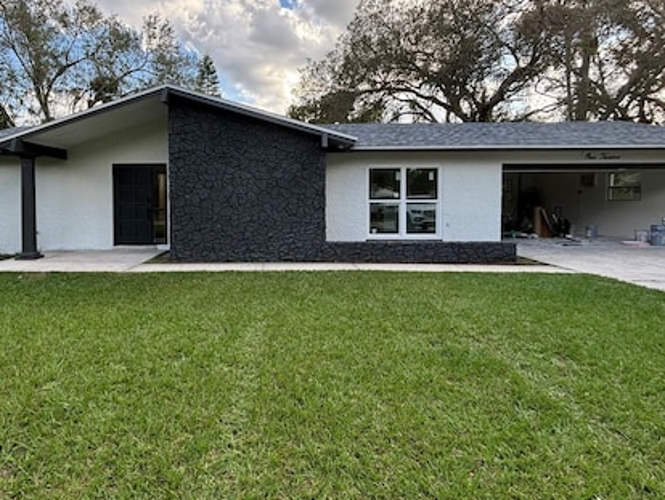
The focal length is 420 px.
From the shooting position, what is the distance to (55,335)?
14.0 feet

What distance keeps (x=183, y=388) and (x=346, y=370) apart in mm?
1394

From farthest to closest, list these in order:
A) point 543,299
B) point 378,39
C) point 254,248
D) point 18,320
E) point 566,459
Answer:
point 378,39
point 254,248
point 543,299
point 18,320
point 566,459

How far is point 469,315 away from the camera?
5589 millimetres

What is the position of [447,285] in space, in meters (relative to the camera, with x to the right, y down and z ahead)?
(1.76, 0.52, 7.23)

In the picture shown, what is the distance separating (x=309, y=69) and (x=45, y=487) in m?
23.4

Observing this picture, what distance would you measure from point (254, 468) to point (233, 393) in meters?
0.90

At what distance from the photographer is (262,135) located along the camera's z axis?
8.81 m

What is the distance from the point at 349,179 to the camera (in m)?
10.1

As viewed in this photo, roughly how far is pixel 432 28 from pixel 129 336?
21198mm

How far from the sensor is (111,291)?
6.10 meters

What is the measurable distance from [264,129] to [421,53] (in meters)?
15.4

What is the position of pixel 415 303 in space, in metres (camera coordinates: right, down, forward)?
(1.06, 0.68, 6.09)

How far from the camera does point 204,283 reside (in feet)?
22.4

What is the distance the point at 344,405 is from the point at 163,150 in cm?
911

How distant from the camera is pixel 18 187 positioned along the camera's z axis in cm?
954

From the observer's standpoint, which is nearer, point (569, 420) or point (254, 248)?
point (569, 420)

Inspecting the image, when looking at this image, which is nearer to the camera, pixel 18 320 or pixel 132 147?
pixel 18 320

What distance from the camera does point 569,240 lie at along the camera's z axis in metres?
14.1

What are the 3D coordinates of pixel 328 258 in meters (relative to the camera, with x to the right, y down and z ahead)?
(-0.16, 0.13, 9.29)

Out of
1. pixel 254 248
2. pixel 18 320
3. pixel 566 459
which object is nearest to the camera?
pixel 566 459

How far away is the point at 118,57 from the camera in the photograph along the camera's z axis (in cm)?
1954

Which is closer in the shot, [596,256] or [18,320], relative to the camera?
[18,320]
